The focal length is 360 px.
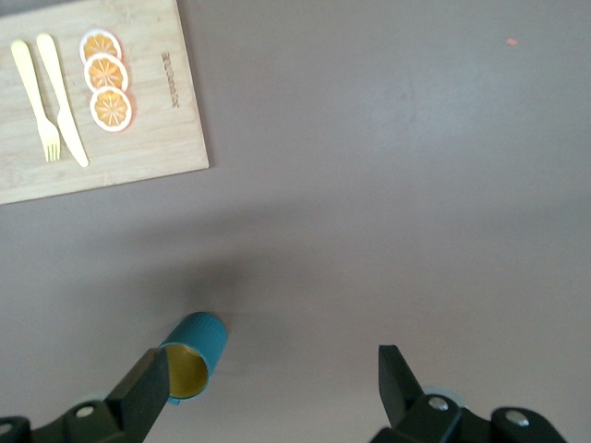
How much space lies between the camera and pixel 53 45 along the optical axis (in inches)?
18.16

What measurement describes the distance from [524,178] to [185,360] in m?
0.53

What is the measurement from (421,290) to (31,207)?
0.58 meters

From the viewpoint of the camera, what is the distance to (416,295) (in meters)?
0.51

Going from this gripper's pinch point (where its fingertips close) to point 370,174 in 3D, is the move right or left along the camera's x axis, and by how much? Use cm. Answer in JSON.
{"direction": "right", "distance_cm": 11.0}

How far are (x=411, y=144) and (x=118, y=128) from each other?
1.287 feet

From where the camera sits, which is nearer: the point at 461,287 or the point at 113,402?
the point at 113,402

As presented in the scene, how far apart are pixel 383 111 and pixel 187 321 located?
1.297 feet

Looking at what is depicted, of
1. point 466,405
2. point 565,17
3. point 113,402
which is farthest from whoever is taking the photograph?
point 466,405

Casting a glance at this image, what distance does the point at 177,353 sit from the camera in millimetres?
508

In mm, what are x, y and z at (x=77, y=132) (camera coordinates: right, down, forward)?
(-300, -123, 481)

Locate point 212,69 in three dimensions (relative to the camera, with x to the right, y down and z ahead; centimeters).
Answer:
(-11.3, -20.5, 47.5)

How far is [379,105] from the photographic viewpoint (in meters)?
0.47

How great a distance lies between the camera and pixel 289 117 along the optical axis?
1.571ft

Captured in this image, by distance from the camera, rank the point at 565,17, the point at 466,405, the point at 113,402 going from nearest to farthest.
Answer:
the point at 113,402 → the point at 565,17 → the point at 466,405

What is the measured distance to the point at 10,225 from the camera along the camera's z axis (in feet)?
1.74

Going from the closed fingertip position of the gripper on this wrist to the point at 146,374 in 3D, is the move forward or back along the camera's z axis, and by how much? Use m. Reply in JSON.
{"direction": "back", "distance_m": 0.037}

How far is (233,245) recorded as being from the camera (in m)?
0.51

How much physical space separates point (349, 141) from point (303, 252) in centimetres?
16.6

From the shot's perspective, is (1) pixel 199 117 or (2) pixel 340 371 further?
(2) pixel 340 371

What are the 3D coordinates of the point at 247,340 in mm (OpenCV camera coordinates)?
(-77, 177, 538)

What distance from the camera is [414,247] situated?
0.50 meters

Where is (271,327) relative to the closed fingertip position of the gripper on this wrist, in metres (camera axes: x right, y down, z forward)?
(-0.029, 0.096, 0.368)

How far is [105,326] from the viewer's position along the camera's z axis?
0.55 m

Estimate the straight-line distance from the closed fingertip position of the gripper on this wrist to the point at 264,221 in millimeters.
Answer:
349

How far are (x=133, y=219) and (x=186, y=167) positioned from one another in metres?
0.12
